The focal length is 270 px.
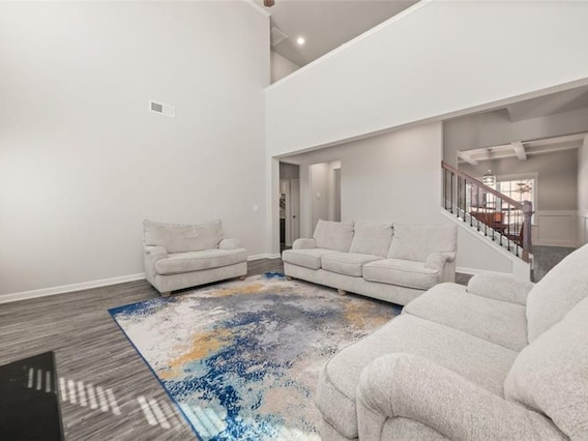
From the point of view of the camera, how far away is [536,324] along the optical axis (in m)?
1.13

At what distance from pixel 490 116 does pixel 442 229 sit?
4.05m

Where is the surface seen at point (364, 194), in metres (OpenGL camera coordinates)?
(1.56, 0.57, -5.80)

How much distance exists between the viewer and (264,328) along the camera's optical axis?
8.02 feet

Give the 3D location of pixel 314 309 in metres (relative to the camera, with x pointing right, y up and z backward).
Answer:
(0.23, -0.95, -2.89)

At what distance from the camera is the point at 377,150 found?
18.3 ft

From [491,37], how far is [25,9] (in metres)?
5.48

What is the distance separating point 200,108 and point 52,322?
3.81 metres

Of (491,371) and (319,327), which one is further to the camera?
(319,327)

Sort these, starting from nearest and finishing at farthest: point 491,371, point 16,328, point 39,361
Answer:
point 491,371 < point 39,361 < point 16,328

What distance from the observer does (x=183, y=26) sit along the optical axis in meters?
4.78

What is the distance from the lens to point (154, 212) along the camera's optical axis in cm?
450

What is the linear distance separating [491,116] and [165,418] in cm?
704

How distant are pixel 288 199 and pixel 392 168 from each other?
355 centimetres

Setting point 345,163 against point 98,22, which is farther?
point 345,163

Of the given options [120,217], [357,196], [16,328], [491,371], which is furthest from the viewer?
[357,196]

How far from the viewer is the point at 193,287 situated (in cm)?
381

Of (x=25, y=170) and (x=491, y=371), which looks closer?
(x=491, y=371)

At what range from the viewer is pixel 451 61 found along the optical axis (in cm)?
309

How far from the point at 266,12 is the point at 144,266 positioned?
567 centimetres

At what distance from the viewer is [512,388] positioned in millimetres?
727

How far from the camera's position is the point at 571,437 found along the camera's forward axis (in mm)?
534

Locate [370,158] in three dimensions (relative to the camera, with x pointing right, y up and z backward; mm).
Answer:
(1641, 1315, -5698)
